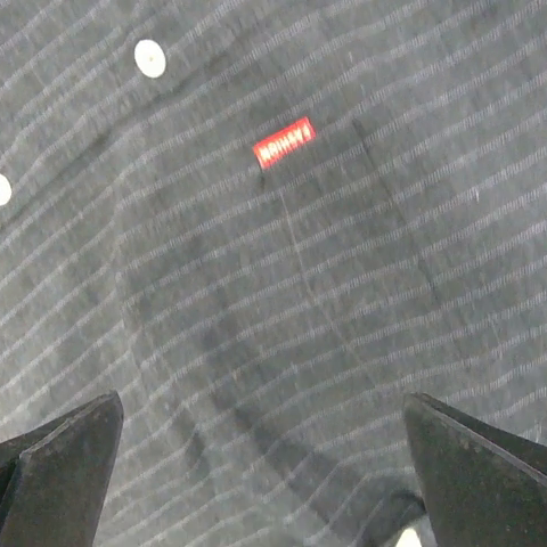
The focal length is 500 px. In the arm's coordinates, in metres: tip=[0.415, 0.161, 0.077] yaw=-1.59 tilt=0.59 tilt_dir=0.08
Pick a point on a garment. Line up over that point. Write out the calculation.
Garment: at (480, 253)
Going straight down, the gripper lands at: (271, 346)
Gap right in the picture ≈ 0.079 m
Gap up in the picture ≈ 0.039 m
Picture right, in the arm's axes = (cos(yaw), sin(yaw)) = (cos(-1.59), sin(-1.59)) = (-0.019, -1.000)
Picture up, in the arm's axes = (-sin(yaw), cos(yaw)) = (1.000, -0.019)
Move = gap right × picture right + gap up × picture up = 0.079 × (-0.019, -1.000) + 0.039 × (1.000, -0.019) = (0.037, -0.080) m
New position = tip + move = (0.415, 0.161) + (0.037, -0.080) = (0.452, 0.081) m
Distance to move = √(0.037² + (-0.080)²) = 0.088 m
Lined up already (within 0.02 m)? 0.088 ≥ 0.02, so no
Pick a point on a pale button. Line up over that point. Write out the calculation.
Pale button: at (148, 54)
Going straight down, the gripper lands at: (271, 346)
Gap right in the picture ≈ -0.047 m
Gap up in the picture ≈ 0.115 m
Picture right, in the arm's axes = (cos(yaw), sin(yaw)) = (cos(-1.59), sin(-1.59)) = (-0.019, -1.000)
Picture up, in the arm's axes = (-sin(yaw), cos(yaw)) = (1.000, -0.019)
Move = gap right × picture right + gap up × picture up = -0.047 × (-0.019, -1.000) + 0.115 × (1.000, -0.019) = (0.116, 0.045) m
New position = tip + move = (0.415, 0.161) + (0.116, 0.045) = (0.531, 0.206) m
Distance to move = √(0.116² + 0.045²) = 0.124 m
Lined up already (within 0.02 m)? 0.124 ≥ 0.02, so no
